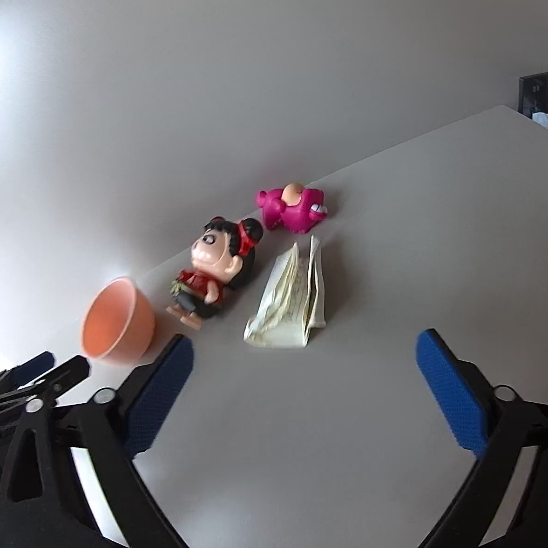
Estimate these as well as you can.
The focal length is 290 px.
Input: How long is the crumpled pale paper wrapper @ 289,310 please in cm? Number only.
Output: 7.9
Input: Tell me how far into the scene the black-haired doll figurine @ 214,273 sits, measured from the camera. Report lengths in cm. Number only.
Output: 20.6
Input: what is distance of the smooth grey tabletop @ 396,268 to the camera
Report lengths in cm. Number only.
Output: 19.9
